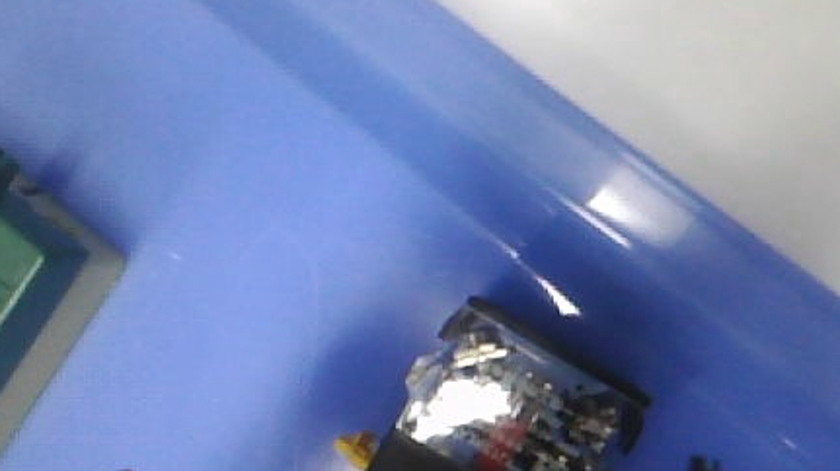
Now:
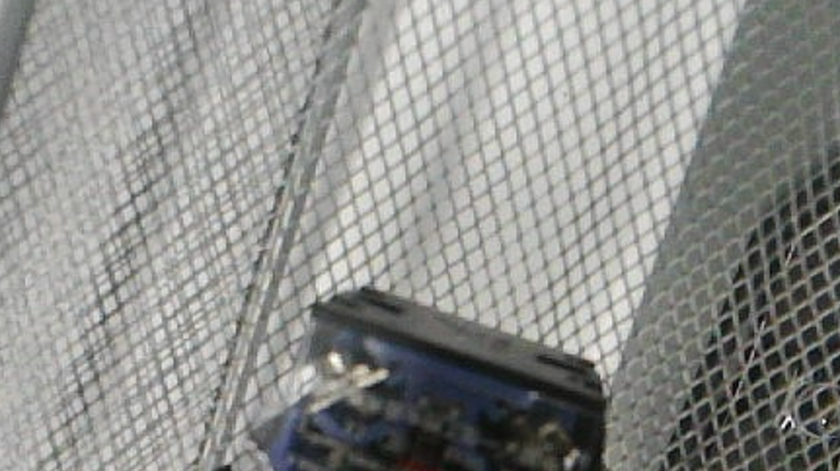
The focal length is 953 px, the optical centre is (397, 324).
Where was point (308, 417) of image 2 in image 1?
moved
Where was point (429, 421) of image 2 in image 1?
moved
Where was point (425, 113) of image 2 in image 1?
out of view
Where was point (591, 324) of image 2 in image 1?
out of view
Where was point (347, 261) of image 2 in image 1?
out of view
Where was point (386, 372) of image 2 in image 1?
moved
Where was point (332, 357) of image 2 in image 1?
moved
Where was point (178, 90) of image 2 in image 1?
out of view
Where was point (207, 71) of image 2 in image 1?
out of view
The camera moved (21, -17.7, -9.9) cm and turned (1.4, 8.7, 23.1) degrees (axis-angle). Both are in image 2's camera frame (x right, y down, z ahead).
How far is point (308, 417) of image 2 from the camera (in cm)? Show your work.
In image 1: it moved, so can't triangulate
Depth by eye ≈ 10.4 cm
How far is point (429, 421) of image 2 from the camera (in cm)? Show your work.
In image 1: it moved, so can't triangulate
Depth by eye ≈ 10.2 cm
